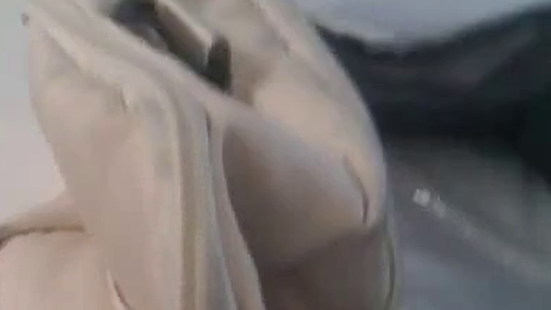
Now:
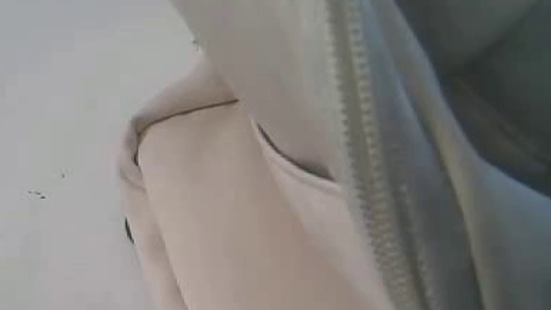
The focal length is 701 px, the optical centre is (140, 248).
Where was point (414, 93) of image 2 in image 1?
[245, 296]
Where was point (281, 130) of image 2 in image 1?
[137, 292]
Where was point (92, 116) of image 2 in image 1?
out of view
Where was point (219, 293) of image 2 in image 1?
out of view
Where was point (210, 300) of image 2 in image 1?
out of view
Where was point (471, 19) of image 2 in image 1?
[295, 237]
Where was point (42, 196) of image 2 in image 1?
out of view
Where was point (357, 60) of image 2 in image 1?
[207, 263]
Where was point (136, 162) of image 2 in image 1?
out of view
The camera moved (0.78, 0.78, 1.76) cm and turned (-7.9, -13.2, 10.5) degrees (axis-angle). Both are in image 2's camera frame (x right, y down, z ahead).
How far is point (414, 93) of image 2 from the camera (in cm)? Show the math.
In image 1: (245, 296)
Lens distortion: small
With the camera's turn undone = (245, 296) rotated by (7.9, 13.2, -10.5) degrees = (417, 162)
Parallax in y = 162 - 93 = 69 px
Pixels from centre = 162 - 248 = -86 px
Depth = (focal length * move down - pixels from centre * move ahead) / parallax = (701 * 0.78 - (-86) * 1.76) / 69 = (546.78 - (-151.36)) / 69 = 698.14 / 69 = 10.1 cm
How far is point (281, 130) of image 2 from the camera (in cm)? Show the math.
In image 1: (137, 292)
Lens distortion: small
With the camera's turn undone = (137, 292) rotated by (7.9, 13.2, -10.5) degrees = (300, 180)
Parallax in y = 180 - 130 = 50 px
Pixels from centre = 180 - 248 = -68 px
Depth = (focal length * move down - pixels from centre * move ahead) / parallax = (701 * 0.78 - (-68) * 1.76) / 50 = (546.78 - (-119.68)) / 50 = 666.46 / 50 = 13.3 cm
